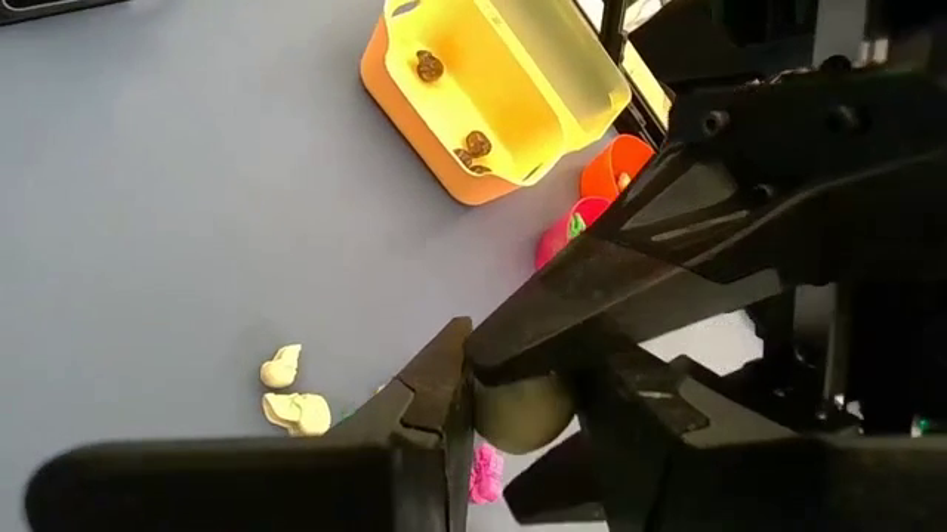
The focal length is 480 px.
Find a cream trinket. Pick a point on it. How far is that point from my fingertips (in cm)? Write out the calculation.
Where the fingertips would meet: pixel (516, 346), depth ≈ 10.9 cm
Cream trinket: pixel (518, 411), depth ≈ 8.3 cm
Ahead = object depth − fingertip depth = 8.3 − 10.9 = -2.6 cm
Right of the fingertips ≈ -0.2 cm
Down from the fingertips ≈ 0.7 cm
Total distance = √(ahead² + right² + down²) = √((-2.6)² + (-0.2)² + 0.7²) = 2.7 cm
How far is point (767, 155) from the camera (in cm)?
9.3
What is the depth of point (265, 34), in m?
0.307
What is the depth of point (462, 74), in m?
0.396
